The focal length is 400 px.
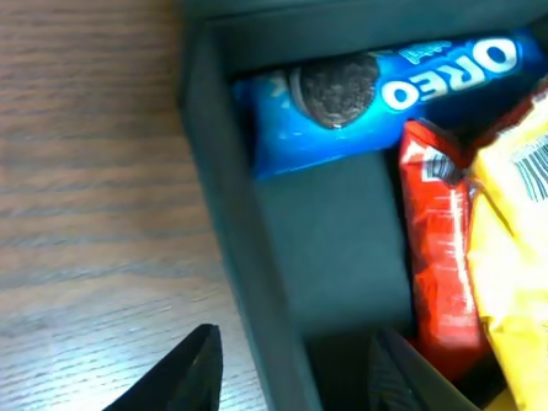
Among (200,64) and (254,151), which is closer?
(200,64)

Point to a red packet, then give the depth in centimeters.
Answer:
(436, 252), 17.0 centimeters

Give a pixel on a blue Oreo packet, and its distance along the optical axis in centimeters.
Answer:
[389, 86], 16.6 centimeters

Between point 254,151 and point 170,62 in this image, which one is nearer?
point 254,151

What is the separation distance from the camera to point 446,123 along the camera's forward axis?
182 millimetres

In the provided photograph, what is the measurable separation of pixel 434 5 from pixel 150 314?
0.17 m

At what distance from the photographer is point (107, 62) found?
181 millimetres

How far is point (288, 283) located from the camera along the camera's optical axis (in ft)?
0.65

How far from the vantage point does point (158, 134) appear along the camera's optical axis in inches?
7.31

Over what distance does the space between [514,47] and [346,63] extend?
0.09 meters

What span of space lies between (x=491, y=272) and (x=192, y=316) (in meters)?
0.13

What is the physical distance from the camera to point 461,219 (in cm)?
16.2

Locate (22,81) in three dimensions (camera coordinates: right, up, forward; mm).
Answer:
(-106, 52, 172)

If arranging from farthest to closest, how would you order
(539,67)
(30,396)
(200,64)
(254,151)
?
(539,67) > (30,396) > (254,151) > (200,64)

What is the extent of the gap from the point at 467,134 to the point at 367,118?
62mm

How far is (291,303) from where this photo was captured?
19.7 cm

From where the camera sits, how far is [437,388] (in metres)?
0.06

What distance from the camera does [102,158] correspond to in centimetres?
18.0

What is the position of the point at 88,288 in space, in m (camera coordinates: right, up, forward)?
(-0.081, -0.036, 0.177)
